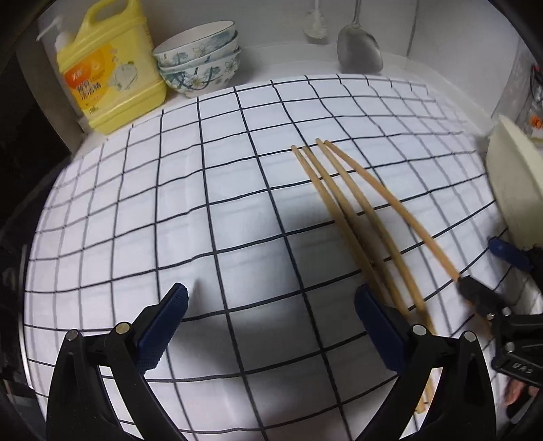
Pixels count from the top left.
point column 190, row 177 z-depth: 17 centimetres
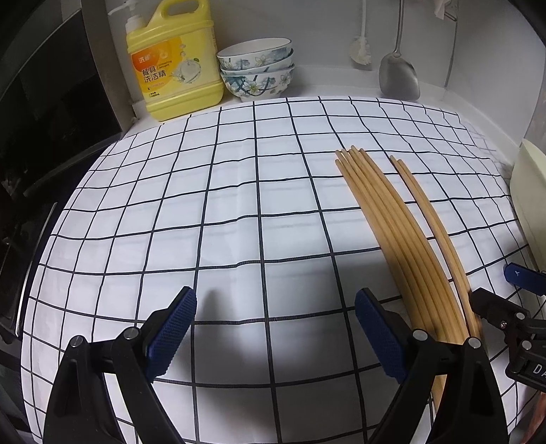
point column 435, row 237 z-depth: 14 centimetres
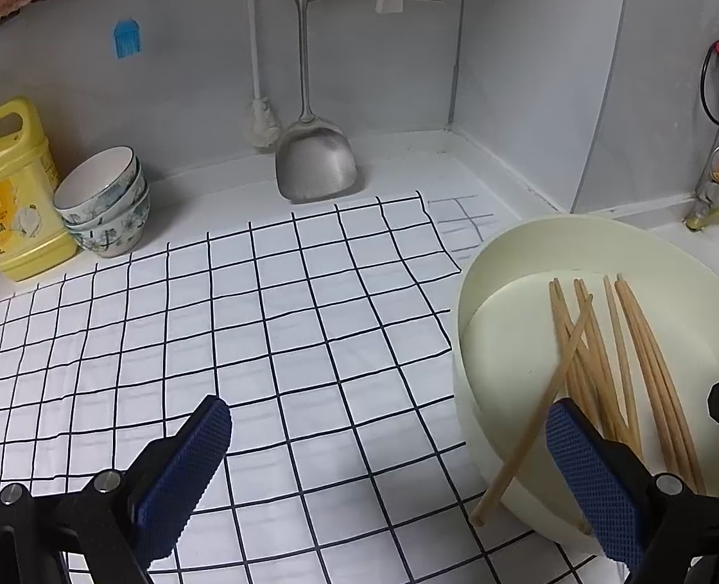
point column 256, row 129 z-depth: 45 centimetres
